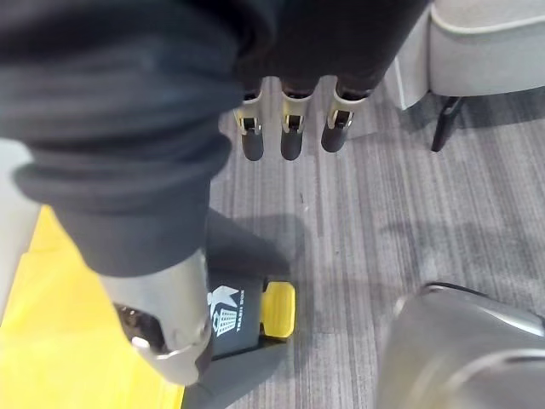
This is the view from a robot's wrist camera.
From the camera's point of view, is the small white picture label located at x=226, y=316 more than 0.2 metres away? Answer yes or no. yes
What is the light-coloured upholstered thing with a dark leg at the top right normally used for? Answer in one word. Sitting
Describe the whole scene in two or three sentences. The camera looks down past a robot hand, whose dark and silver fingers fill much of the upper and left parts of the view. Below is a grey streaky floor with a bright yellow item at the lower left, next to a dark object with a white picture and a yellow end. A light upholstered seat with a dark leg stands at the top right, and a shiny silvery object is at the bottom right.
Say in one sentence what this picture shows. A robot hand with dark and metallic fingers is held above a grey streaky floor, with a bright yellow item and a dark object with a yellow end below it.
